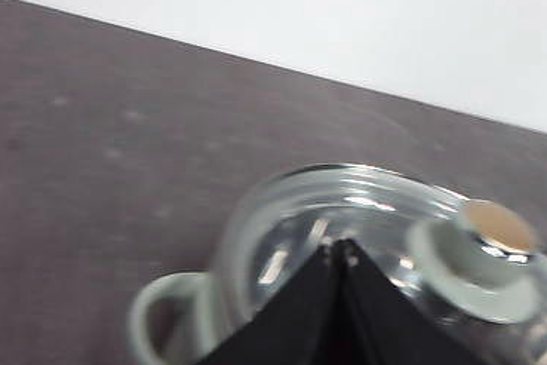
What's the straight-line gap from fingertip to the lid seen at 464,257? [mm]

192

